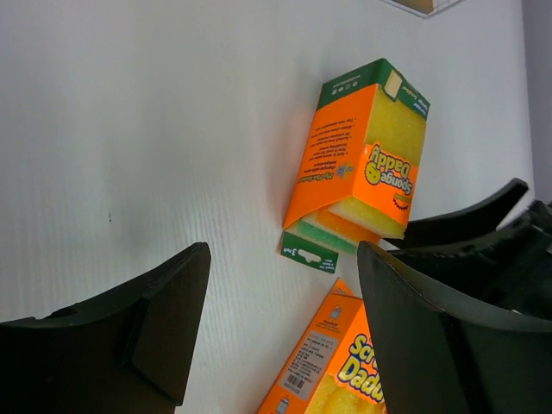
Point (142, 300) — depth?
8.5 cm

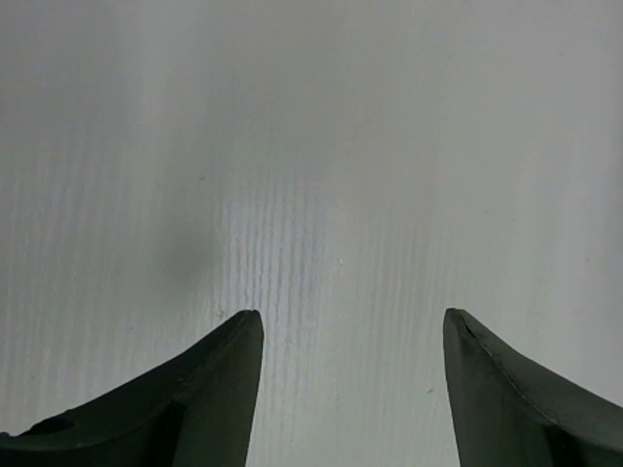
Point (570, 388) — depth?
8.6 cm

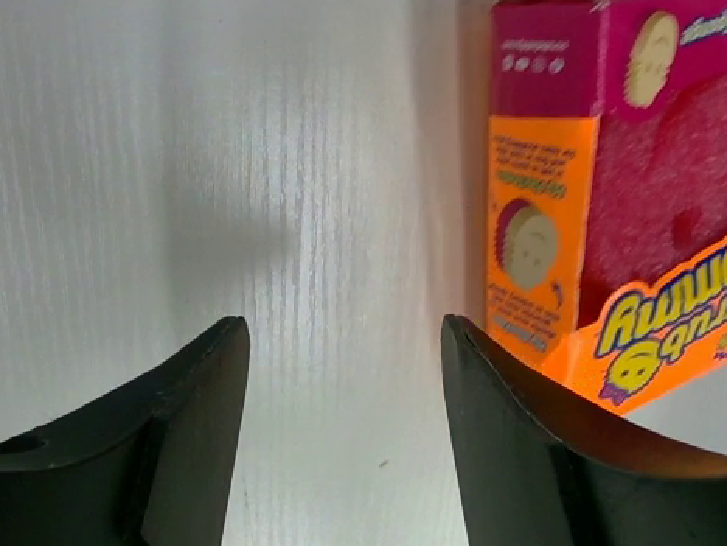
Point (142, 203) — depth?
15.8 cm

